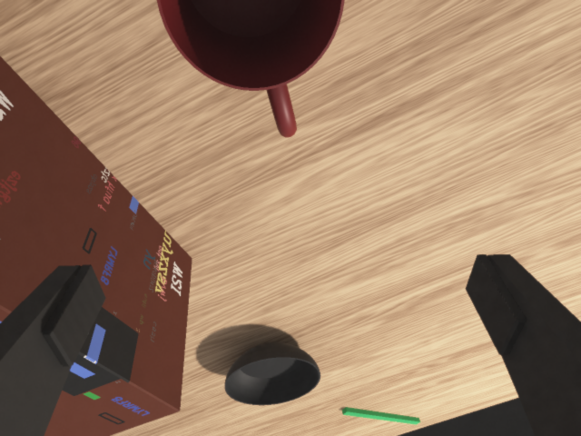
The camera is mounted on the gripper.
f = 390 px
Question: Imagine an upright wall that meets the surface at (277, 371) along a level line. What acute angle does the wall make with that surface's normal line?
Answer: Roughly 1°.

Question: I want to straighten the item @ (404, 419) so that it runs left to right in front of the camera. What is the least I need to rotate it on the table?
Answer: Roughly 32°.

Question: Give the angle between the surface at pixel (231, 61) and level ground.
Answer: Roughly 88°.

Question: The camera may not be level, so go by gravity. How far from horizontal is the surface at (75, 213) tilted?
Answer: Roughly 90°.

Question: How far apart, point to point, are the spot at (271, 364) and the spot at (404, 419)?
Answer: Roughly 29.5 centimetres.

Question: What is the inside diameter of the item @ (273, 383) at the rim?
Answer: Roughly 10.0 centimetres.

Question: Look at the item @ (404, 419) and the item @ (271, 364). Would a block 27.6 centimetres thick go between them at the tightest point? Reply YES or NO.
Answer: NO.

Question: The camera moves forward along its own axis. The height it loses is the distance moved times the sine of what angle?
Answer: Roughly 49°.

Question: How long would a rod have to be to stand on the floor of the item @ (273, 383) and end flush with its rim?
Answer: Roughly 2.5 centimetres.

